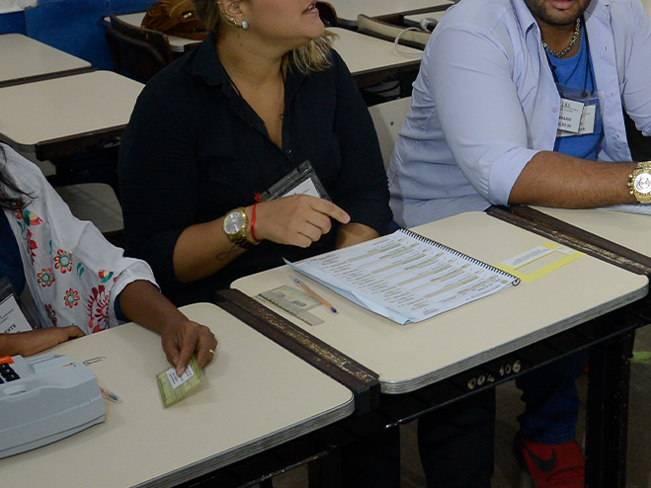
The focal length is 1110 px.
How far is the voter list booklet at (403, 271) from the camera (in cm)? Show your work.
Edges: (288, 263), (518, 282)
True size ≈ 37.5 cm
Apparent size = √((518 − 288)² + (282 − 263)²) = 231 px
Depth = focal length × true size ÷ apparent size = 1110 × 37.5 ÷ 231 = 180.2 cm
